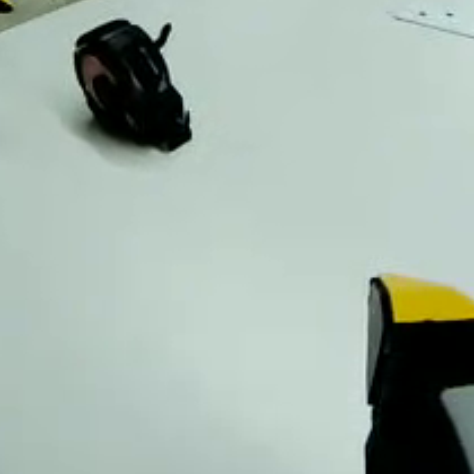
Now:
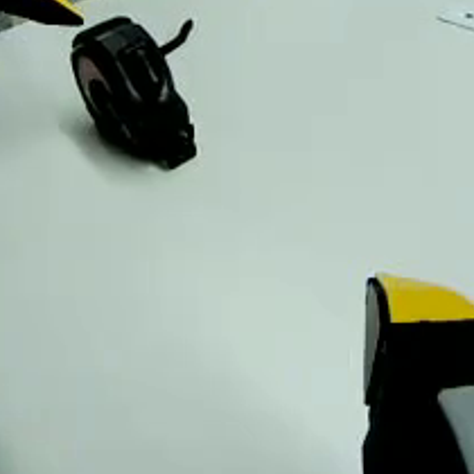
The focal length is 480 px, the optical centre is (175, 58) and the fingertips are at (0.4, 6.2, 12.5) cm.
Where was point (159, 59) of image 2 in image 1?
[157, 55]
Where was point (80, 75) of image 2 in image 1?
[82, 72]
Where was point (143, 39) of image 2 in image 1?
[143, 38]
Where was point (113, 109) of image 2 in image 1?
[117, 101]
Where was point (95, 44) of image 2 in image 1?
[101, 43]
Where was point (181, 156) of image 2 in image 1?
[179, 143]
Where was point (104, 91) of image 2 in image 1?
[110, 85]
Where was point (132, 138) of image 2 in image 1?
[135, 126]
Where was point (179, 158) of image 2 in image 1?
[177, 144]
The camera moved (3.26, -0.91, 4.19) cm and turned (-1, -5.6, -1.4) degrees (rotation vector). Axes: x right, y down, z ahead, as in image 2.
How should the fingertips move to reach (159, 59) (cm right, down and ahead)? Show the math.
In image 1: (157, 55)
Lens distortion: small
With the camera's turn undone = (157, 55) rotated by (1, 5.6, 1.4) degrees = (204, 47)
Disparity in x = 204 − 159 = 45 px
Pixels from centre = 204 − 175 = 29 px
Depth = (focal length × move right − pixels from centre × move ahead) ÷ disparity = (480 × 3.26 − 29 × 4.19) ÷ 45 = (1564.8 − 121.51) ÷ 45 = 1443.29 ÷ 45 = 32.1 cm
Right of the camera = (x − centre x) × depth ÷ focal length = (159 − 175) × 32.1 ÷ 480 = -1.1 cm
Down from the camera = (y − centre y) × depth ÷ focal length = (59 − 58) × 32.1 ÷ 480 = 0.1 cm
Offset = (right, down, depth) − fingertips = (-1.1, 0.1, 32.1) − (0.4, 6.2, 12.5) = (-1.5, -6.1, 19.6) cm
Would the fingertips close on that exact spot? no
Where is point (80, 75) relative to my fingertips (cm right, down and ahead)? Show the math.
In image 1: (82, 72)
Lens distortion: small
With the camera's turn undone = (82, 72) rotated by (1, 5.6, 1.4) degrees = (130, 62)
Disparity in x = 130 − 80 = 50 px
Pixels from centre = 130 − 175 = -45 px
Depth = (focal length × move right − pixels from centre × move ahead) ÷ disparity = (480 × 3.26 − (-45) × 4.19) ÷ 50 = (1564.8 − (-188.55)) ÷ 50 = 1753.35 ÷ 50 = 35.1 cm
Right of the camera ≈ -7.1 cm
Down from the camera ≈ 1.3 cm
Offset = (right, down, depth) − fingertips = (-7.1, 1.3, 35.1) − (0.4, 6.2, 12.5) = (-7.5, -4.9, 22.6) cm
Would the fingertips close on that exact spot? no
